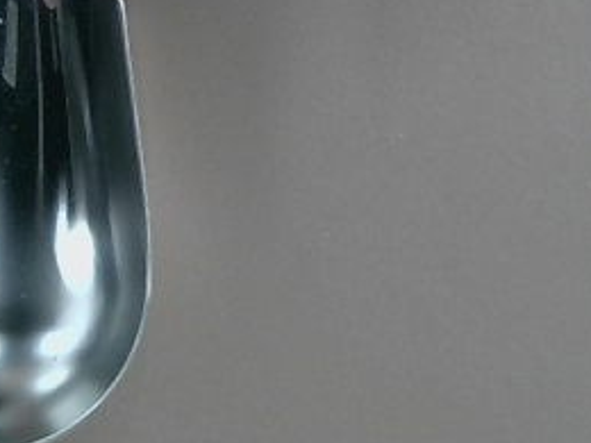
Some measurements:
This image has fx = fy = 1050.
**Estimate how far from the lens pixel (473, 425) is. I need it in cm. Digits only.**
36.9

**Measure pixel (130, 121) to pixel (564, 160), straight line. I need it in cm. Digits only.**
14.6

**Compare pixel (337, 414) with pixel (130, 121): which one is closer to the camera?**
pixel (130, 121)

**Find the depth of pixel (237, 173). I need it in cm. Digits only.**
34.0

**What's the distance to pixel (394, 357) from the camera position in cm? Digits only.**
36.0

**Is the camera more than 23 centimetres away from pixel (564, 160)? Yes or no?**
Yes

**Next, the distance between pixel (337, 414) and pixel (394, 357). I need it in cm. Digits only.**
2.8

**Report the depth value at pixel (489, 253). I need it in cm. Digits only.**
35.8

